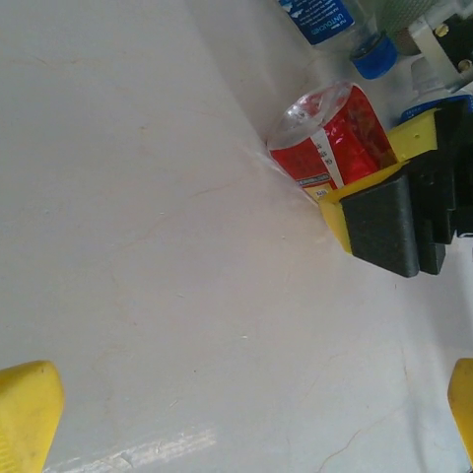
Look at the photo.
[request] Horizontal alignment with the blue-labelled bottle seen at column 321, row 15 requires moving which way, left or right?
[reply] Right.
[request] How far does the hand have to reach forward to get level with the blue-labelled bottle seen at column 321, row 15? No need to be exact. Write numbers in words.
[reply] Twenty-three centimetres.
